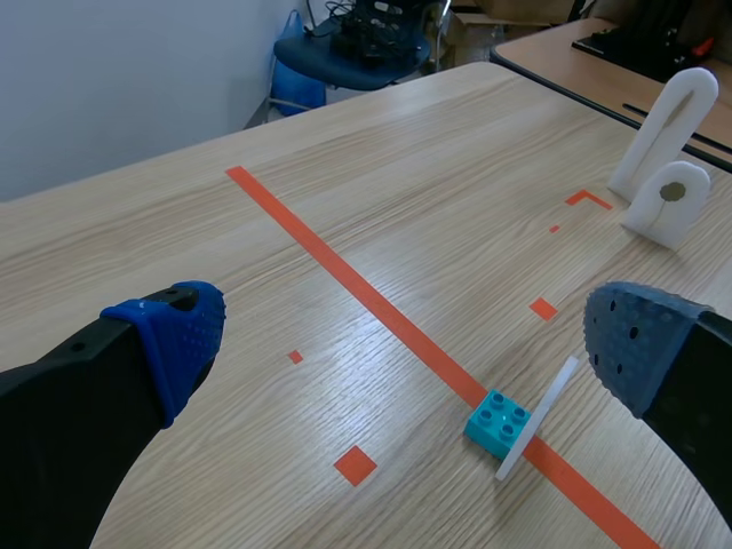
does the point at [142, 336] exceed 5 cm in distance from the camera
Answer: Yes.
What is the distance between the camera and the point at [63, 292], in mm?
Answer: It's roughly 347 mm from the lens.
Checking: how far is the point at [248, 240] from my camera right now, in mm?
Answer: The camera is 409 mm from the point at [248, 240].
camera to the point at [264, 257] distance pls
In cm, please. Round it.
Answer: Approximately 40 cm.
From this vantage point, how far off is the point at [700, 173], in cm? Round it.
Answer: Around 42 cm.
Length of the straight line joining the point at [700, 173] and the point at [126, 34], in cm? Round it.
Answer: About 115 cm.
